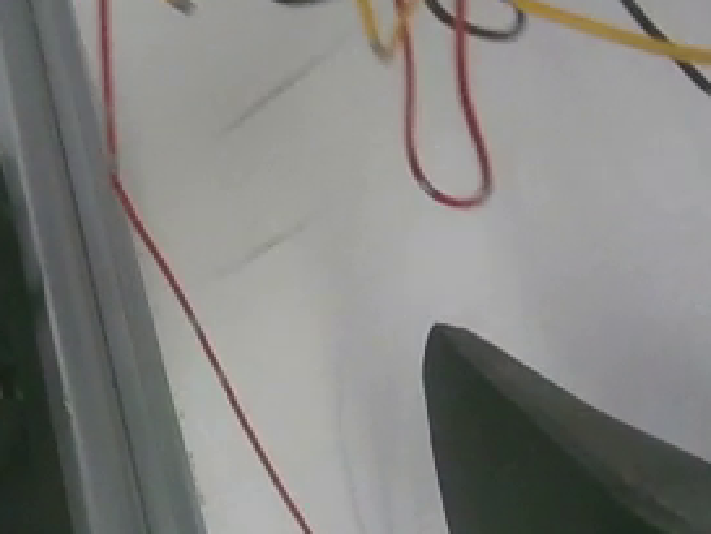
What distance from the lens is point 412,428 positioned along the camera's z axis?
242mm

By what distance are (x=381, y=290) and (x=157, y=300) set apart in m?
0.077

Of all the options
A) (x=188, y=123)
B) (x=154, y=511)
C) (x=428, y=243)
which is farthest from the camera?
(x=188, y=123)

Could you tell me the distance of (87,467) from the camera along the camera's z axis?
0.288 meters

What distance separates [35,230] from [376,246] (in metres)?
0.128

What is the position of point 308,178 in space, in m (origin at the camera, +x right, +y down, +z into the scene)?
(-0.013, -0.024, 0.273)

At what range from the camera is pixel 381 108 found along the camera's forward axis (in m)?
0.264

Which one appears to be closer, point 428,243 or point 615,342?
point 615,342

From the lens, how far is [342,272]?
10.28 inches

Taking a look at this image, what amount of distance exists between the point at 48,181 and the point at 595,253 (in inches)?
7.46

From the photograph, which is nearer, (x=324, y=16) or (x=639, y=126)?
(x=639, y=126)

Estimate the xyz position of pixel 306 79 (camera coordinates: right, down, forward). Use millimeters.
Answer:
(-14, -52, 280)

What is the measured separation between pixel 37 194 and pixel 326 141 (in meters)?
0.114

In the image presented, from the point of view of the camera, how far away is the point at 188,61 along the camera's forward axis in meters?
0.308

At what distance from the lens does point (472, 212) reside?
24.4cm

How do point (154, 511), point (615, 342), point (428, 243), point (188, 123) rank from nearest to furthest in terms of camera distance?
1. point (615, 342)
2. point (428, 243)
3. point (154, 511)
4. point (188, 123)

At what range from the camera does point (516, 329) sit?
0.763 feet

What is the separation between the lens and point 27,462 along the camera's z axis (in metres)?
0.296

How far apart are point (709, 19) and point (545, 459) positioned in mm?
148

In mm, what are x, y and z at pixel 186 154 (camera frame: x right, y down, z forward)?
(-51, -34, 300)

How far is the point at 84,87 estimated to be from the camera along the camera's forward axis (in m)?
0.335

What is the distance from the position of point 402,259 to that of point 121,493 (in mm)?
109
